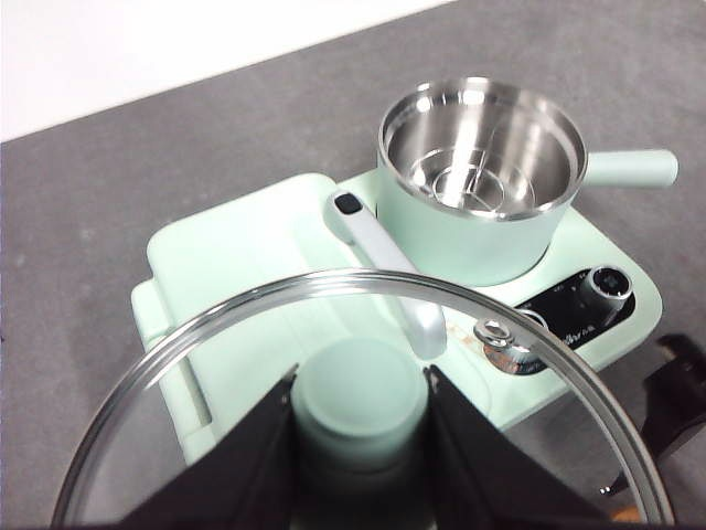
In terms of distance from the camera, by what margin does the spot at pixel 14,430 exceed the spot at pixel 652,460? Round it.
~25 centimeters.
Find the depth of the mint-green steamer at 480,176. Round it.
~45 centimeters.
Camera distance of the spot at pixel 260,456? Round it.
~8 centimeters.
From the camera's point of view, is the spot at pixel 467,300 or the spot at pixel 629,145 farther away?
The spot at pixel 629,145.
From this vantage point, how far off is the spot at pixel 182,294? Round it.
~37 centimeters.
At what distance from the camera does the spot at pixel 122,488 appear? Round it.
~37 centimeters.
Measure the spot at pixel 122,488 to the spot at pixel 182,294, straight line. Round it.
~15 centimeters.
